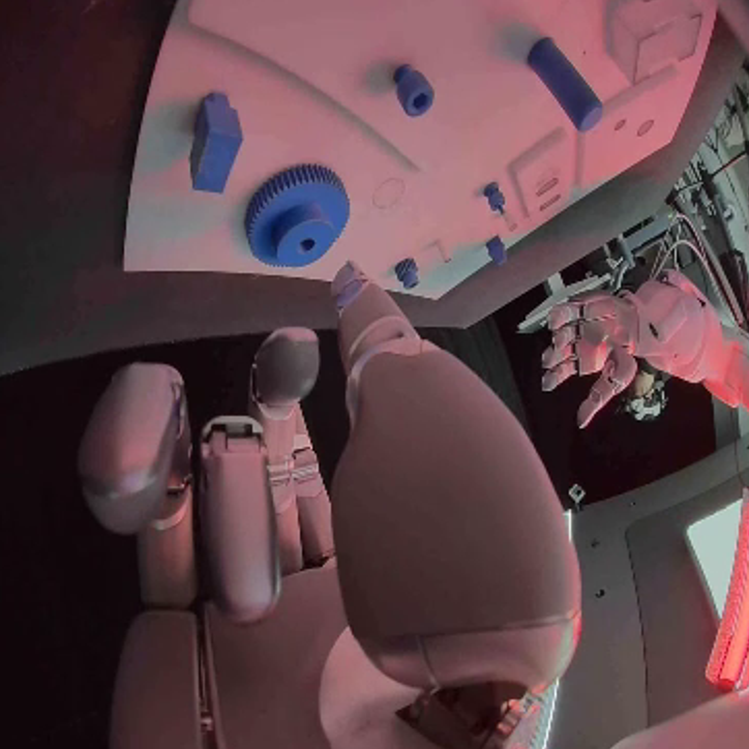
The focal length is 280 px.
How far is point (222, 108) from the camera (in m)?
0.069
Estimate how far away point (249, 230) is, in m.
0.130
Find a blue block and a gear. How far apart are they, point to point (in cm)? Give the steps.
Blue block: at (216, 139), depth ≈ 6.7 cm
Gear: at (294, 216), depth ≈ 12.4 cm
Offset across the image ≈ 1.7 cm
Depth offset = 12.4 − 6.7 = 5.7 cm
Straight-line distance = √(offset across the image² + depth offset²) = √(1.7² + 5.7²) = 5.9 cm
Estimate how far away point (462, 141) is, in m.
0.130
